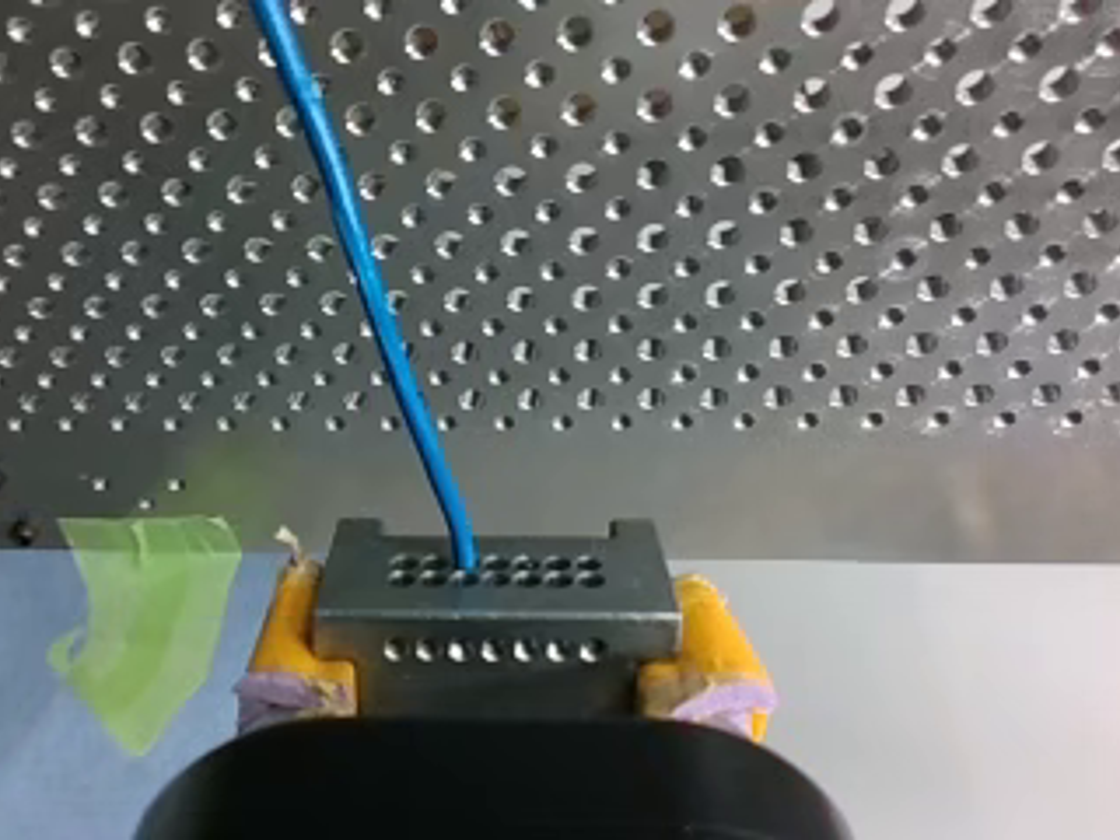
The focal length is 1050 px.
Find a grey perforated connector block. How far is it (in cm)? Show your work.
Position in the image: (519, 638)
Edge pixels: (316, 619), (677, 619)
Size in pixels = 677 - 316 = 361 px
Physical size ≈ 3.9 cm
Depth = focal length * physical size / size in pixels = 1050 * 3.9 / 361 = 11.3 cm
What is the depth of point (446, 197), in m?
0.304
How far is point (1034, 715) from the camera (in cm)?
48.7
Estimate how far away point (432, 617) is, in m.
0.115
